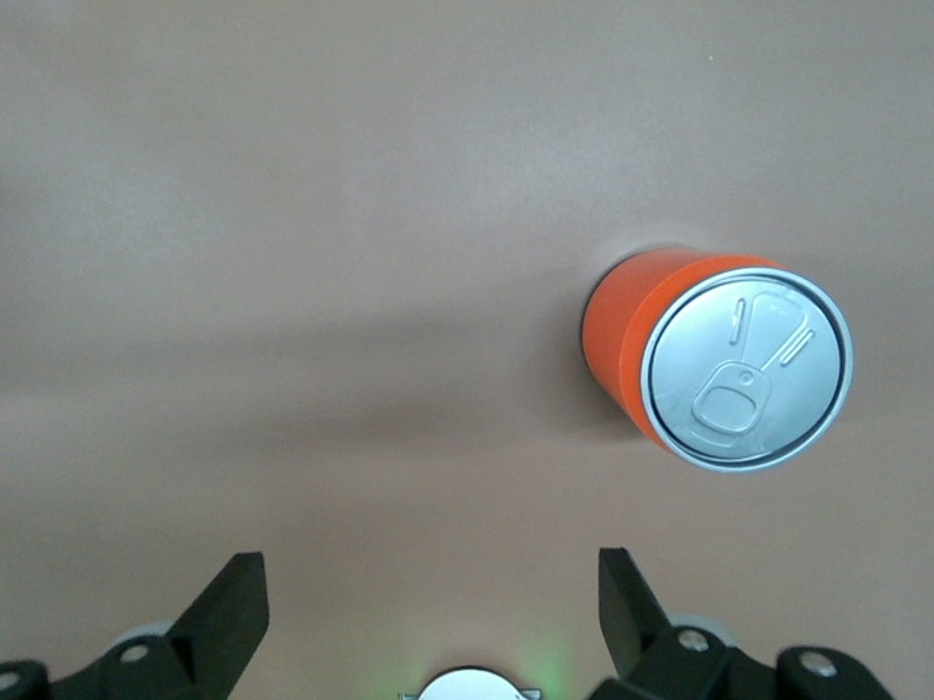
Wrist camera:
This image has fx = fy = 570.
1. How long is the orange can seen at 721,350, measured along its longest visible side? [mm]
close to 250 mm
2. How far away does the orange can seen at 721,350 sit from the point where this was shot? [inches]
18.4 in, roughly.
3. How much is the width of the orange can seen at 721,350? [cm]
I'd put it at 17.7 cm.
